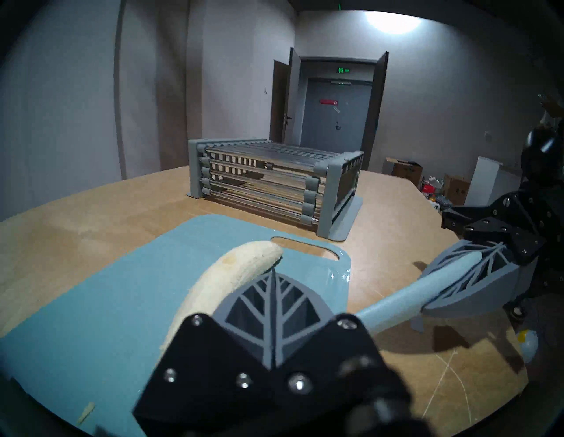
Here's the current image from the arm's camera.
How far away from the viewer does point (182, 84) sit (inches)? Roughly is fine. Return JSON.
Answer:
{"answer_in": 68}
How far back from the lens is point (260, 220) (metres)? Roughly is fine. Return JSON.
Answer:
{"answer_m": 0.29}
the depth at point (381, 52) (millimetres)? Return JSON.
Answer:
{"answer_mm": 3117}
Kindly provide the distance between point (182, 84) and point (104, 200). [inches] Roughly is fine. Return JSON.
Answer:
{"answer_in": 75}
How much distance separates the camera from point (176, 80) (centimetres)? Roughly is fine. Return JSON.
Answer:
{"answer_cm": 165}
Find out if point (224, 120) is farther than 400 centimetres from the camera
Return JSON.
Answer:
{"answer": false}
